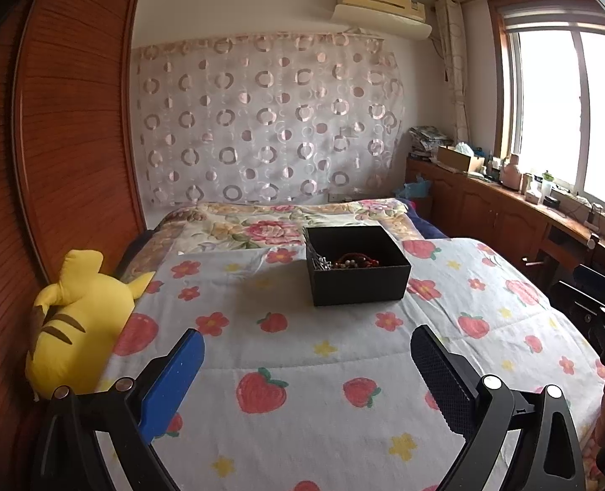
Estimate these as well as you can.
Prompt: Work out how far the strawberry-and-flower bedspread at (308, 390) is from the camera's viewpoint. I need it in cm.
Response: Approx. 21.8 cm.

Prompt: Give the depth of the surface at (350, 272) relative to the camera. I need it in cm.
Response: Approx. 30.6 cm.

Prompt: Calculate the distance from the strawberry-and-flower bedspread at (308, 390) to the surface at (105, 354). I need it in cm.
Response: Approx. 49.5 cm.

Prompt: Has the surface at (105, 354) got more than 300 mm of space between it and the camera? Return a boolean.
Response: True

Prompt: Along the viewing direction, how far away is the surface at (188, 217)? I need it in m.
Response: Approx. 1.266 m.

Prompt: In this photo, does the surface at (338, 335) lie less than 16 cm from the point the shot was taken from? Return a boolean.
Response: False

